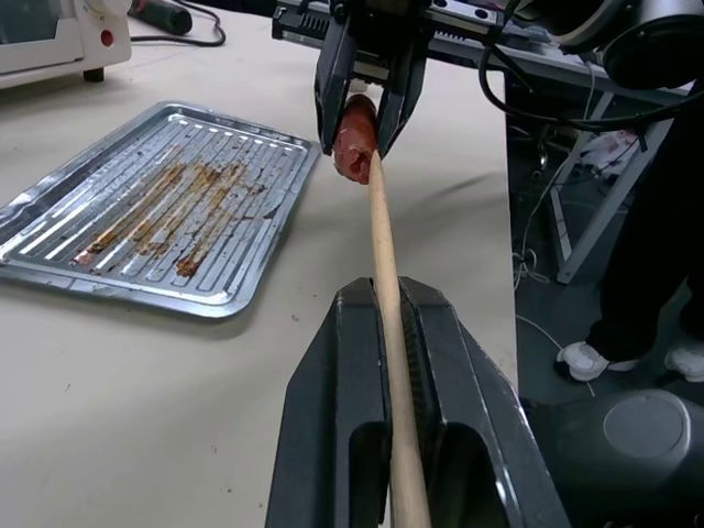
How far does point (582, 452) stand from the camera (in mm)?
353

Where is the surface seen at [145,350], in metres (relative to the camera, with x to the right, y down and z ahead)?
(-0.082, 0.034, 0.176)

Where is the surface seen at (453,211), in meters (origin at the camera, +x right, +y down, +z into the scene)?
(0.077, -0.040, 0.317)

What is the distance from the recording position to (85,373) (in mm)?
163

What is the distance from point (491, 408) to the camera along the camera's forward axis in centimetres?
6.2

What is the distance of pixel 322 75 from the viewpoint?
18.6cm

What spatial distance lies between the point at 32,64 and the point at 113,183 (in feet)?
0.446

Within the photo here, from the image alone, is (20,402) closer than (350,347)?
No

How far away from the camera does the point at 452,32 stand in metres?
0.197

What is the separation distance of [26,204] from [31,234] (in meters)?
0.027

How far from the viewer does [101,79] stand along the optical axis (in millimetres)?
409

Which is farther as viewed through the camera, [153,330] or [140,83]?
[140,83]

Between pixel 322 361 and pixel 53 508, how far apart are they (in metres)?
0.114

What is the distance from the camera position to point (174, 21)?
0.566m

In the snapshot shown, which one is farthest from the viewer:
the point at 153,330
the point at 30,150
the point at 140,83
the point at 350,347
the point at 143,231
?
the point at 140,83

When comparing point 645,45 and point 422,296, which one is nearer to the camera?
point 422,296

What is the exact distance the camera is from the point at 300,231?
10.28 inches

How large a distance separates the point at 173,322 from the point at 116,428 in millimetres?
52

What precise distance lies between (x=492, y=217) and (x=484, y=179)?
2.56 inches

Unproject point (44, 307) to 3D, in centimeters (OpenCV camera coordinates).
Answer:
(-13.0, 1.7, 18.6)

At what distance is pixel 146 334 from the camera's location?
183 mm

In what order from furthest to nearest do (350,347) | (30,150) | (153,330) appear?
(30,150) > (153,330) > (350,347)

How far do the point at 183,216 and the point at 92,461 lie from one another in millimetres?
147
